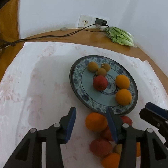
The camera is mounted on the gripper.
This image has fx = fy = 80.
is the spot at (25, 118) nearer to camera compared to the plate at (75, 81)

Yes.

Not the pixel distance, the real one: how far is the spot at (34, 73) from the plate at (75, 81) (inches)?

4.0 inches.

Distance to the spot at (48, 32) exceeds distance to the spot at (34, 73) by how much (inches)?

6.7 inches.

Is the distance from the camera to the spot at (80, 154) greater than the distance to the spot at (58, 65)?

No.

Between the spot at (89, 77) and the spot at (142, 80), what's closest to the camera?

The spot at (89, 77).

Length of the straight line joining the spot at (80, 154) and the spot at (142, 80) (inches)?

11.7 inches.

